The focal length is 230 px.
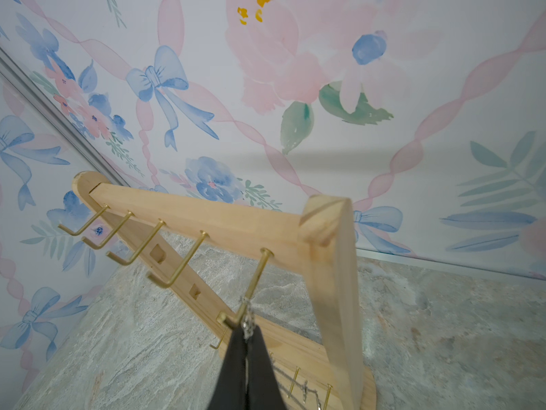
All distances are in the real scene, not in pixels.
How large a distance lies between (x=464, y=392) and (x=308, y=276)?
368 millimetres

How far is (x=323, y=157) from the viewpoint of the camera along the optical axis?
1.192ft

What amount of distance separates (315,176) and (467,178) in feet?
0.622

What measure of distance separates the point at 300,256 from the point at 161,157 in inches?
20.78

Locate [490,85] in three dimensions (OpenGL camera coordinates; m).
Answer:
(0.202, 0.105, -0.239)

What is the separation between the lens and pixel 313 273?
90mm

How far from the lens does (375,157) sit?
333 mm

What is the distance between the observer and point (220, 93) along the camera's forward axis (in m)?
0.342

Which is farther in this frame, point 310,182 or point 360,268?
point 360,268

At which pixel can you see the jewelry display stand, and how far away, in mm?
(220,221), 112 mm

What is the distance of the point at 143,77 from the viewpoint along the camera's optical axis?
0.371 meters

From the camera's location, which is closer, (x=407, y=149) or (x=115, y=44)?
(x=407, y=149)

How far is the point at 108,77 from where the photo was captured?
15.68 inches

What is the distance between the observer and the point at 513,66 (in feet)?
0.738

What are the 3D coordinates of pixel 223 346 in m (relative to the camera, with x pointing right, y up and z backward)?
(-0.092, -0.241, -0.412)

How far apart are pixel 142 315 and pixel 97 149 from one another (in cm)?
44.9

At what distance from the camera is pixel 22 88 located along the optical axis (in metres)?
0.476

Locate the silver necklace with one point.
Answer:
(247,319)

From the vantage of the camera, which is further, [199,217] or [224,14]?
[224,14]
